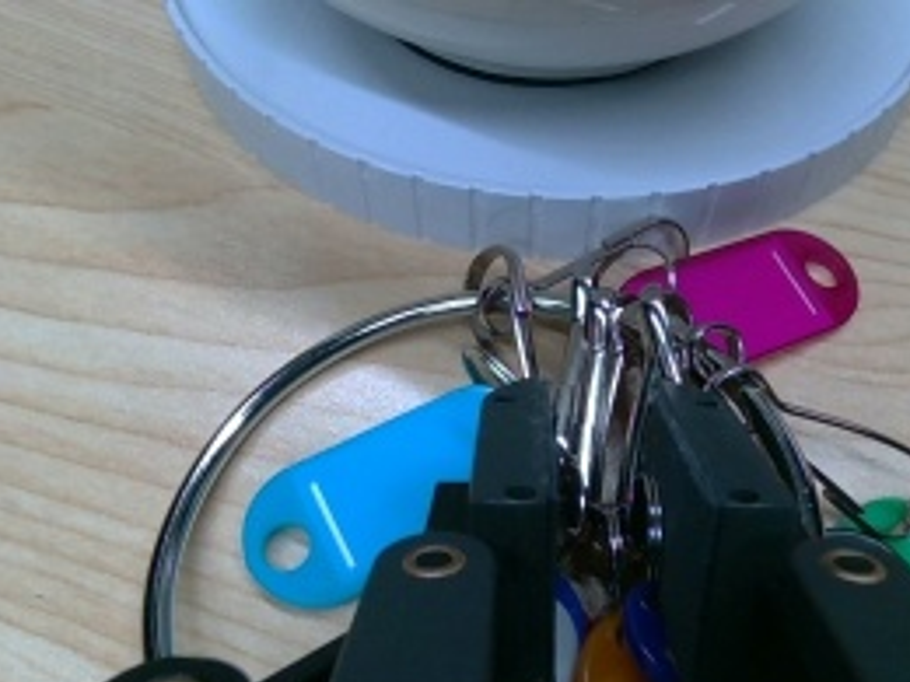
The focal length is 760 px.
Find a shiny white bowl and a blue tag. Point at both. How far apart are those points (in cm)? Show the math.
Shiny white bowl: pixel (526, 40), depth ≈ 11.1 cm
Blue tag: pixel (344, 498), depth ≈ 11.1 cm
Gap in the image plane ≈ 7.2 cm
Depth gap = 11.1 - 11.1 = 0.0 cm
Total distance = sqrt(gap in the image plane^2 + depth gap^2) = sqrt(7.2^2 + 0.0^2) = 7.2 cm
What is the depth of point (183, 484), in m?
0.113
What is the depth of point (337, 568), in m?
0.108
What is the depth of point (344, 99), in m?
0.136
